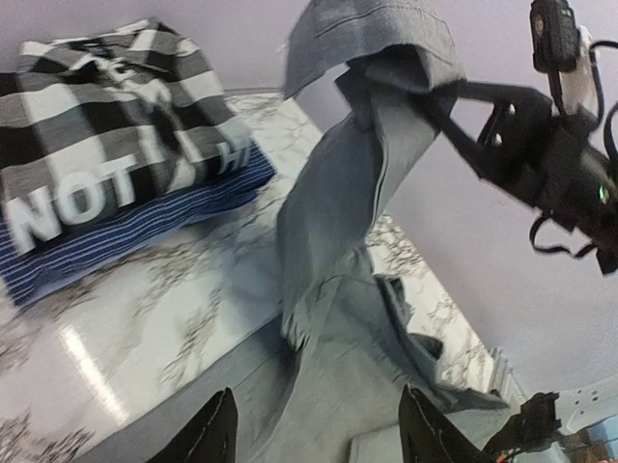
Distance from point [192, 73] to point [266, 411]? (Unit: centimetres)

35.0 centimetres

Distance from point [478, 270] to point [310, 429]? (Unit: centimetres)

45.8 centimetres

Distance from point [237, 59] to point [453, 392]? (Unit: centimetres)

59.6 centimetres

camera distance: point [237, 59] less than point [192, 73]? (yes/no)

no

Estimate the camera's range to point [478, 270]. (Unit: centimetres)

58.6 centimetres

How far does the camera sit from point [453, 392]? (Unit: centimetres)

37.0 centimetres

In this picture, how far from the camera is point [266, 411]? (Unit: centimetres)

28.4 centimetres

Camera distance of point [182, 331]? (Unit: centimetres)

28.1 centimetres

